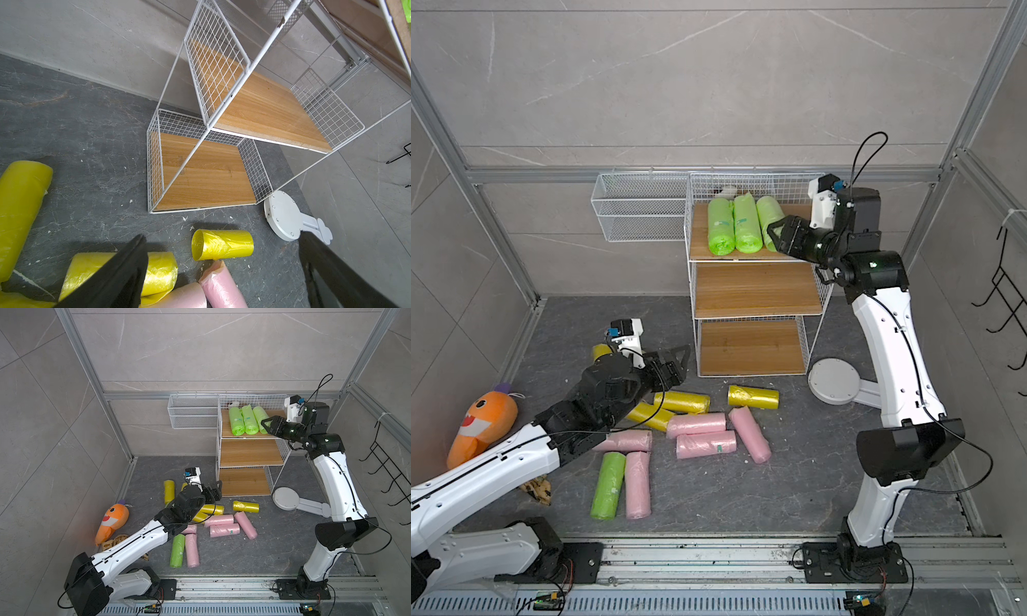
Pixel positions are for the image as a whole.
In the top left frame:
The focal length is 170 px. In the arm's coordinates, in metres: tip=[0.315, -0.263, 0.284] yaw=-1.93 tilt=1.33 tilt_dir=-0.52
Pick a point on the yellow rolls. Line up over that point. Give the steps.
Yellow rolls: pixel (222, 244)
Spot straight below the gripper: (123, 304)
Offset right in the picture ≈ 0.134 m
Offset up in the picture ≈ 0.086 m
Picture right, in the arm's axes = (cos(yaw), sin(yaw)) = (cos(-1.93), sin(-1.93)) = (-0.352, -0.936)
Picture up, in the arm's axes = (-sin(yaw), cos(yaw)) = (0.936, -0.352)
Move = offset right × picture right + offset up × picture up = 0.134 × (-0.352, -0.936) + 0.086 × (0.936, -0.352) = (0.033, -0.156) m
Target = tip + move = (0.315, -0.263) + (0.033, -0.156) = (0.348, -0.419) m
Distance to move = √(0.033² + (-0.156)²) = 0.159 m
Already lined up (within 0.02 m)? 0.159 ≥ 0.02, so no
